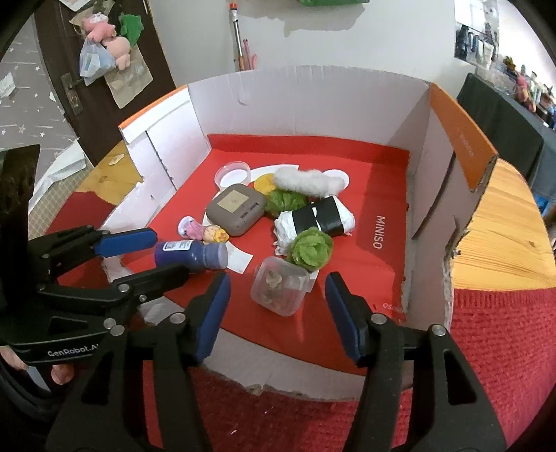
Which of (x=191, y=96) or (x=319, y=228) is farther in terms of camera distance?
(x=191, y=96)

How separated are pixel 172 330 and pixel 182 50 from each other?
62.62 inches

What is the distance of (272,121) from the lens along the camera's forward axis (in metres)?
0.227

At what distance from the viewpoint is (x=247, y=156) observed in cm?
26.3

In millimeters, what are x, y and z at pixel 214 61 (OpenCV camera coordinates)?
(-384, -1002, 1025)

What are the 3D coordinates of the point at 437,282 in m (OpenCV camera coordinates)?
(0.092, 0.035, 0.093)

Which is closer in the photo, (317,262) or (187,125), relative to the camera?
(317,262)

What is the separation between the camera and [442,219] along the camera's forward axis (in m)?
0.107

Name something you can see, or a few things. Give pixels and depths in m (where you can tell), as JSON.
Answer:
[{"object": "small clear plastic container", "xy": [280, 290]}, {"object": "purple bottle", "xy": [194, 253], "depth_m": 0.149}, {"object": "black band", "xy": [319, 217]}]

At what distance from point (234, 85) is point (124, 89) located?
1221 mm

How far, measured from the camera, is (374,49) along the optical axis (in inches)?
28.25

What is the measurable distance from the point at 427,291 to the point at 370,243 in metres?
0.066

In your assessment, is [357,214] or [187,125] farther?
[187,125]

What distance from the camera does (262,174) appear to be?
238 mm

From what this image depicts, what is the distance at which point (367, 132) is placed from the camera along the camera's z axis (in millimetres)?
191

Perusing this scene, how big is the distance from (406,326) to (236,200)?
0.554 ft

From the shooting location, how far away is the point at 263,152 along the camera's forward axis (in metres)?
0.259

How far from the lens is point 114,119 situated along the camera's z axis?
86.9 cm
